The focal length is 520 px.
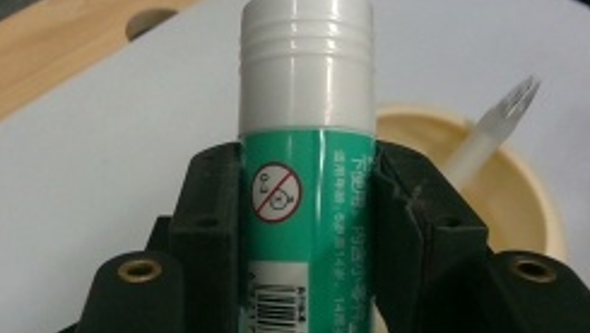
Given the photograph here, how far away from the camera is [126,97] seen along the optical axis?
312mm

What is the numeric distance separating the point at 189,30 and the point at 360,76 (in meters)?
0.293

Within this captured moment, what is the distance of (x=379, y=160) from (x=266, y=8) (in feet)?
0.102

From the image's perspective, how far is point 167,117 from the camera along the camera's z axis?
1.009 feet

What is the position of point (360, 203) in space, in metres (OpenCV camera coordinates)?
(0.010, 0.006, 0.085)

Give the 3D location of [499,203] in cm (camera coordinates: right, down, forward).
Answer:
(7.9, 1.4, 20.8)

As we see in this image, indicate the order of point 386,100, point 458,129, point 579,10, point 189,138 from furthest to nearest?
point 579,10, point 386,100, point 189,138, point 458,129

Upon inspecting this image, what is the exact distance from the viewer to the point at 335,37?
8.4 cm

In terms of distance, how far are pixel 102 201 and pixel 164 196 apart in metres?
0.033

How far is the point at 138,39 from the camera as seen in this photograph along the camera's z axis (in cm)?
34.3

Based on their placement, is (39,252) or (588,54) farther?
(588,54)

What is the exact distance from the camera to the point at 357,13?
0.284ft

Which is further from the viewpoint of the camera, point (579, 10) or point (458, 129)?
point (579, 10)

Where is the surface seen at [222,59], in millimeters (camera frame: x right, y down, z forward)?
(-48, -71, 343)

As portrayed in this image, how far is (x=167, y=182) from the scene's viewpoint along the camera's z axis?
28.2 cm

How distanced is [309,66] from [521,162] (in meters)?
0.140

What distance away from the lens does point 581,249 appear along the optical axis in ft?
0.985

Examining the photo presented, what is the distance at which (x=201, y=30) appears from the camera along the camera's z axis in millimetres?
357

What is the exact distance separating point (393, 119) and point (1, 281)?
0.193 m

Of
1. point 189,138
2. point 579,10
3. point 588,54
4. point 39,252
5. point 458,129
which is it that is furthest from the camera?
point 579,10

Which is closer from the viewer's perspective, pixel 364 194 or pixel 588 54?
pixel 364 194

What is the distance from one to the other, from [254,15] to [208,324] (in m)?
0.049

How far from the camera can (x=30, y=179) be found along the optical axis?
26.9cm
